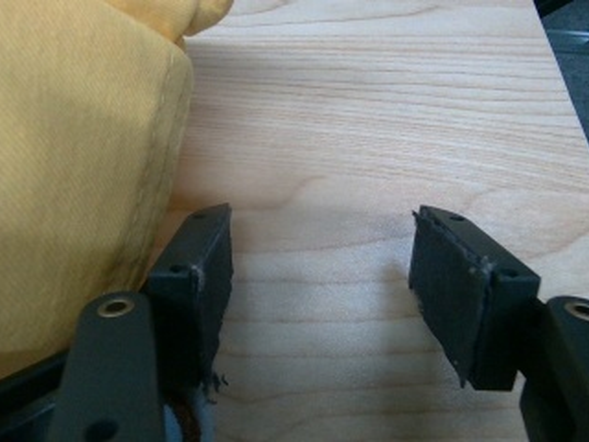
distance from camera to the spot at pixel <359, 266>: 0.113 metres
the spot at pixel <282, 343> vs the spot at pixel <181, 308> farther: the spot at pixel <282, 343>
estimated depth of the spot at pixel <262, 65>: 0.155 metres
